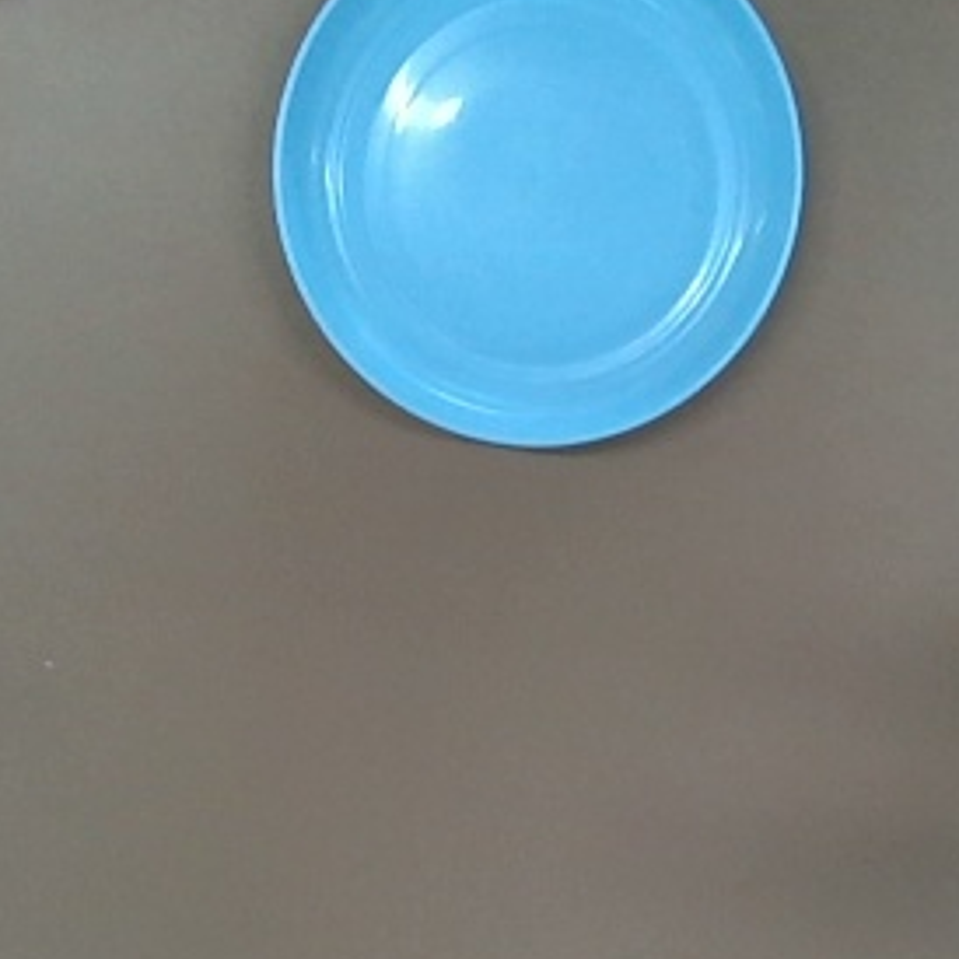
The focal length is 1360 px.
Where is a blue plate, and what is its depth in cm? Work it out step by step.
Location: (537, 134)
Opposite edges: (274, 171), (799, 171)
Size in the image = 799 - 274 = 525 px
Physical size ~ 20.0 cm
Depth = focal length * physical size / size in the image = 1360 * 20.0 / 525 = 51.8 cm
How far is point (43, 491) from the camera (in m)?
0.565
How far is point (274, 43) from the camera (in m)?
0.522
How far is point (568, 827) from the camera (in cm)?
59.6
